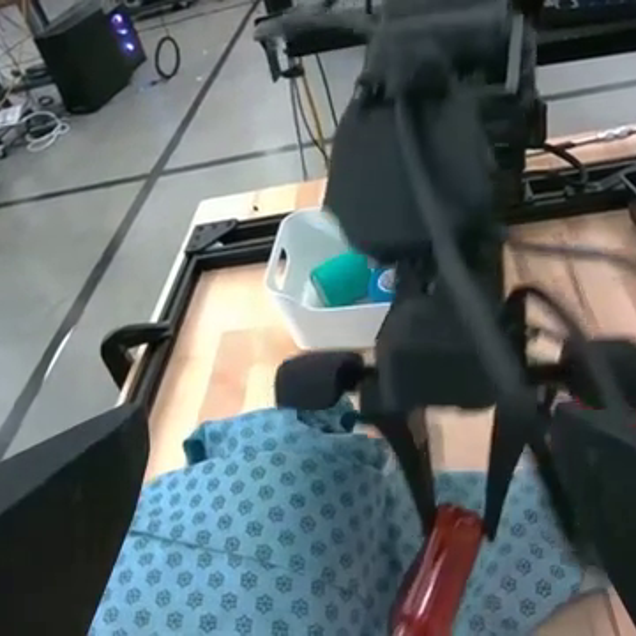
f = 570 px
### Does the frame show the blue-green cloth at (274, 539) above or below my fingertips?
below

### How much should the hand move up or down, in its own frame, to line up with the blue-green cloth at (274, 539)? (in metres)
0.173 down

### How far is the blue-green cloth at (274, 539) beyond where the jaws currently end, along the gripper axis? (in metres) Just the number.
0.169

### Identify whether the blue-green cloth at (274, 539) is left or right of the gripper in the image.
left

